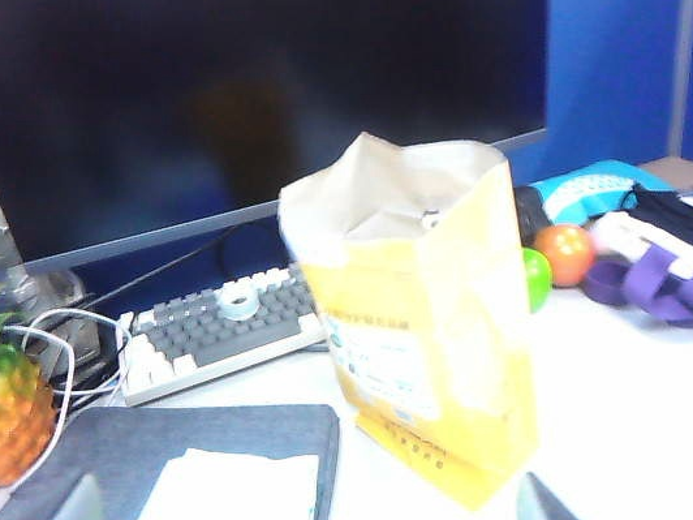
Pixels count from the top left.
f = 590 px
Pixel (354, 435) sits 57 cm from the camera.
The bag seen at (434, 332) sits 37 cm from the camera.
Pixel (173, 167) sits 59 cm from the camera.
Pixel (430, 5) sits 62 cm from the camera.
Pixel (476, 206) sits 36 cm from the camera.
